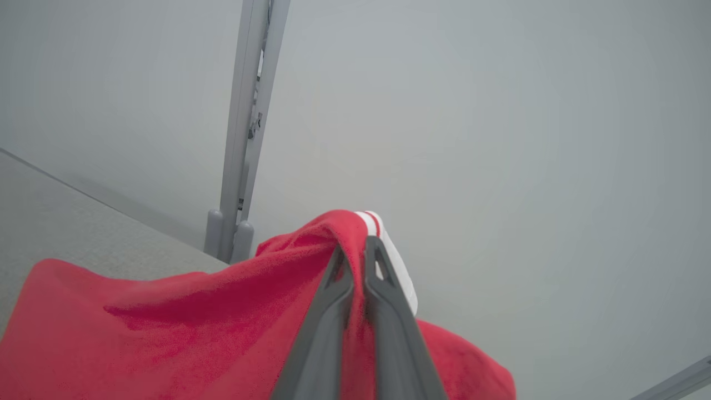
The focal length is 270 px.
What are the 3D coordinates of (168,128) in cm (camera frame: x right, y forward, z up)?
(-37.6, 53.9, 18.5)

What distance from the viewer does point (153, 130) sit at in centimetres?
54.3

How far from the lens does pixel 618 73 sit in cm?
33.4

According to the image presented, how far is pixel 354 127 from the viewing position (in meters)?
0.48

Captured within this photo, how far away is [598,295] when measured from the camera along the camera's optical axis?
1.468 ft

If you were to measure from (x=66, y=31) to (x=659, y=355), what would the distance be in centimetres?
127.5

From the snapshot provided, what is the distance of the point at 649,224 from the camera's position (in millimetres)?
385

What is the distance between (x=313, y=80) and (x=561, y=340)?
2.143ft

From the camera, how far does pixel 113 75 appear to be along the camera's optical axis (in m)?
0.51

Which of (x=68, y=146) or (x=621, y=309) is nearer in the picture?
(x=621, y=309)

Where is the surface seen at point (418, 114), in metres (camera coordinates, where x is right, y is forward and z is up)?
(0.099, 0.435, 0.171)

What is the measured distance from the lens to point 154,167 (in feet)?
1.91

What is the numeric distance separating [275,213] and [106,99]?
0.40m

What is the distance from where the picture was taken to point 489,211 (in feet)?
1.50

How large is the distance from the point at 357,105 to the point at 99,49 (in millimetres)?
514

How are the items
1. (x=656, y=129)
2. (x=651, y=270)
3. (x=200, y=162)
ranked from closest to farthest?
(x=656, y=129), (x=651, y=270), (x=200, y=162)

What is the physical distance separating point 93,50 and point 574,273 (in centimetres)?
96.8

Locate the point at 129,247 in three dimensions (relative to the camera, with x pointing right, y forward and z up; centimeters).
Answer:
(-30.6, 36.2, -3.5)

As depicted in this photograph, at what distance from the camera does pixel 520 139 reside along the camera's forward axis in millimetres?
403

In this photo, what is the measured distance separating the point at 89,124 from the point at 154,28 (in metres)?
0.27

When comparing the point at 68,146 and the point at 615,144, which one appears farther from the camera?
the point at 68,146

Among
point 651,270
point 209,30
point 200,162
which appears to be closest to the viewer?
point 651,270
